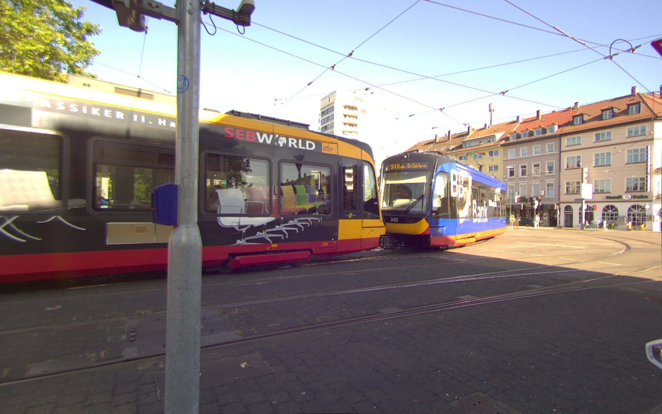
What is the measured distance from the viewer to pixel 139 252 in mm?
6027

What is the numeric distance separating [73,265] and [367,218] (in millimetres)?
6592

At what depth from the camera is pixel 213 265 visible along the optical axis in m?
7.24

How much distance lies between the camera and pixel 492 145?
64.9 meters

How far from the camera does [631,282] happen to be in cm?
685

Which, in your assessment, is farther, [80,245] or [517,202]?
[517,202]

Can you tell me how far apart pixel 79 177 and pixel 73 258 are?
1252 mm

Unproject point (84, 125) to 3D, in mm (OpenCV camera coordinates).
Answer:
(-4037, -1306, 5495)

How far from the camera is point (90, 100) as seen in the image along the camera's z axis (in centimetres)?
572

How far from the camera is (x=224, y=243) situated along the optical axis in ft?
22.9

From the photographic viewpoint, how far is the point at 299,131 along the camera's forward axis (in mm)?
8077

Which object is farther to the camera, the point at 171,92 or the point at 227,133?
the point at 227,133

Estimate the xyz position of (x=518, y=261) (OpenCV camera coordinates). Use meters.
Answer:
(5.17, 1.39, 9.51)

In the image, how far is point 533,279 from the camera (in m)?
6.97

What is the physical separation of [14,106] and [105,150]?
1246 millimetres

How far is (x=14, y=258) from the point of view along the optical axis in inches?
198

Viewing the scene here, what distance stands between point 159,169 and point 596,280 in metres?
8.95

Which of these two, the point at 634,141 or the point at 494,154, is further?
the point at 494,154

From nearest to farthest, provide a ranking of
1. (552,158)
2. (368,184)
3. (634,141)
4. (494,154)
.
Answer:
(368,184), (634,141), (552,158), (494,154)

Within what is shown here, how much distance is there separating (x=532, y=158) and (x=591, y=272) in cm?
5859

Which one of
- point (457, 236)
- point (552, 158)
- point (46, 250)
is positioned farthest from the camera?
point (552, 158)

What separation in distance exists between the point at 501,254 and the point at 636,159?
50.9 m

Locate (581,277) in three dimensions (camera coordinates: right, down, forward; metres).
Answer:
(5.28, 1.40, 7.24)
